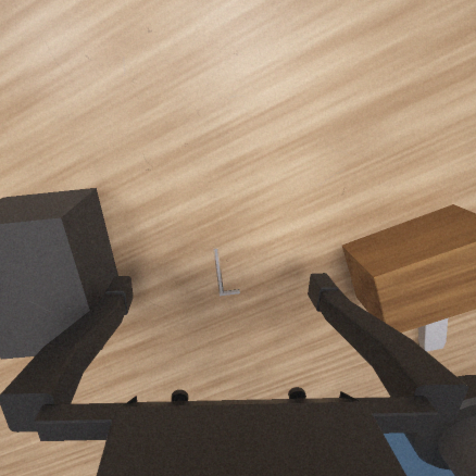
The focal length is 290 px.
The block at <33, 265> — how much sideways and how much up or down to line up? Reply in plain English. -> 8.7 centimetres left and 2.4 centimetres up in the end effector's frame.
how far forward must the claw go to be level with the USB stick
Reply in plain English. -> Looks like 2.3 centimetres.
Relative to my fingertips, how far to the side is the block at <433, 267>? Reply in plain English. -> 10.7 centimetres right to line up with the block at <433, 267>.
Quick check: fingertips to the hex key, along the approach axis, how far? Reply in plain English. -> About 2.6 centimetres along the axis.
In end-effector terms, how much left/right and up/down until the tool tip points at the USB stick? Reply in plain English. -> Shift it 15.2 centimetres right and 5.9 centimetres down.
What's the horizontal offset of the surface at <393, 103> from the tool tip in this view? Reply in plain English. -> Estimate: 9.1 centimetres right.
